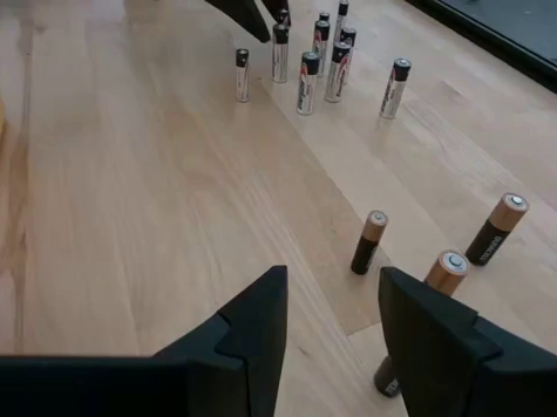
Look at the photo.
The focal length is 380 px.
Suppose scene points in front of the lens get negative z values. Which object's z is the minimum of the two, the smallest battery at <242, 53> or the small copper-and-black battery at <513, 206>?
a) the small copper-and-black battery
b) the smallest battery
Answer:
b) the smallest battery
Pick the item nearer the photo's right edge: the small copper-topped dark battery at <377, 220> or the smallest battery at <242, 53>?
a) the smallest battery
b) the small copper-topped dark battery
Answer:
b) the small copper-topped dark battery
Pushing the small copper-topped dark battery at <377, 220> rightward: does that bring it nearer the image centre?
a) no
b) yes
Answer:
a) no
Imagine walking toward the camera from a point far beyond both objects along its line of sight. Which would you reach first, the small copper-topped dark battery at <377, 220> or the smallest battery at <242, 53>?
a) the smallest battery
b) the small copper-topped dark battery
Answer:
a) the smallest battery
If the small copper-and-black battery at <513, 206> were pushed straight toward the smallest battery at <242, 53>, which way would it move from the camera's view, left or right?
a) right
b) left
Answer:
b) left
